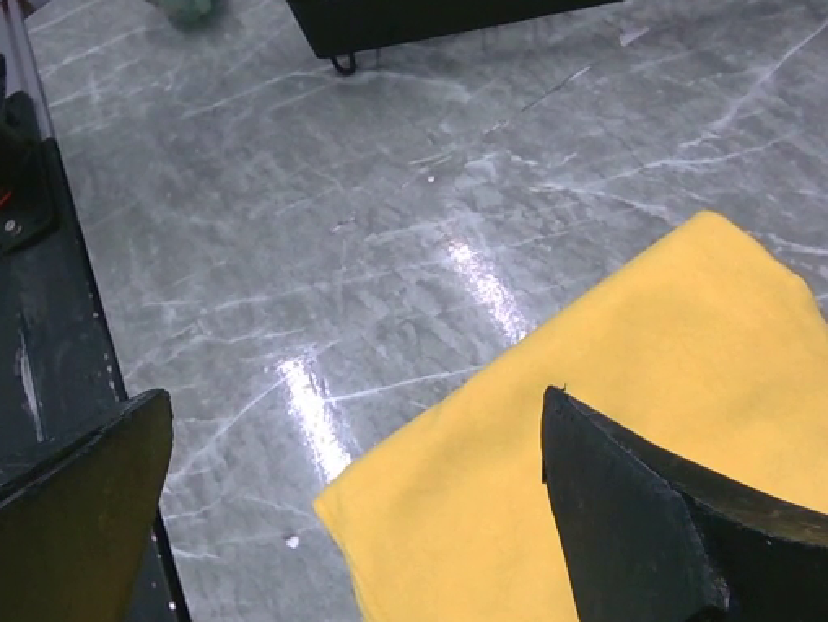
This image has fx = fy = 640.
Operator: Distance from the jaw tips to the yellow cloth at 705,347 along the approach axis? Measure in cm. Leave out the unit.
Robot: 10
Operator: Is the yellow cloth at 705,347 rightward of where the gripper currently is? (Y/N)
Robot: Y
